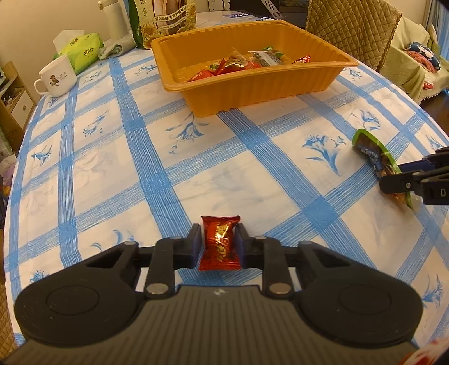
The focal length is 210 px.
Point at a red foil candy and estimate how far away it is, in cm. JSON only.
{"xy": [220, 224], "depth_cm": 14.8}
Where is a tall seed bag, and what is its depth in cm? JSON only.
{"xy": [165, 20], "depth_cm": 41.0}
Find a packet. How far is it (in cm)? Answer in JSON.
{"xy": [370, 148], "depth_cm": 18.0}
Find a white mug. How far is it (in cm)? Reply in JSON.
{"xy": [57, 77], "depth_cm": 32.8}
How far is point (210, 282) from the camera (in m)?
0.151
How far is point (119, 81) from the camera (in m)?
0.349
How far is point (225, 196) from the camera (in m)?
0.193
